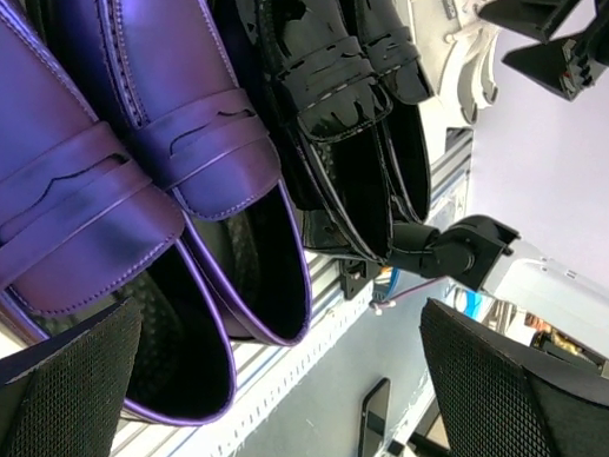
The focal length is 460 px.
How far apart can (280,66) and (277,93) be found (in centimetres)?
1.7

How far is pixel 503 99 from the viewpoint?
2.452ft

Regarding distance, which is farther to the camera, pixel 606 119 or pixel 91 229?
pixel 606 119

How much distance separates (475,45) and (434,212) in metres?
0.294

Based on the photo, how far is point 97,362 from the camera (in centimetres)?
10.8

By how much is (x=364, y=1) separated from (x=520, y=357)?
1.069 feet

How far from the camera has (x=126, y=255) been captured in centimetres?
18.7

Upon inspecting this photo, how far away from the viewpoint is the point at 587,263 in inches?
31.16

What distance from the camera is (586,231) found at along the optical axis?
2.519 feet

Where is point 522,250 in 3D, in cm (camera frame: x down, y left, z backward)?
(2.4, -23.4, -50.4)

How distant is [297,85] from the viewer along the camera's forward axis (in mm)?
301

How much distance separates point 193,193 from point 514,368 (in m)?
0.172

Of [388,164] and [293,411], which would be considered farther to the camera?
[293,411]

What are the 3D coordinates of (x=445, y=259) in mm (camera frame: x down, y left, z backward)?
(35, -158, -522)

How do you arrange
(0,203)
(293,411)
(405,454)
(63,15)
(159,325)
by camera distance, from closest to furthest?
(0,203)
(63,15)
(159,325)
(293,411)
(405,454)

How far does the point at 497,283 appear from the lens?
49.8cm

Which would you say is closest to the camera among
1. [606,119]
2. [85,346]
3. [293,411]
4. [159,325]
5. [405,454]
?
[85,346]

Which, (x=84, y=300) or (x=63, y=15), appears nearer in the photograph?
(x=84, y=300)

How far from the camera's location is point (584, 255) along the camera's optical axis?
788mm

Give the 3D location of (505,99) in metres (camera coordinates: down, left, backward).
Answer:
(-0.203, -0.317, -0.745)

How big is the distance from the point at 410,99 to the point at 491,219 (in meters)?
0.242

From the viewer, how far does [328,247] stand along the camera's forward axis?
0.373 m

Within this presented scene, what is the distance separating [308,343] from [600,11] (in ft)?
1.371
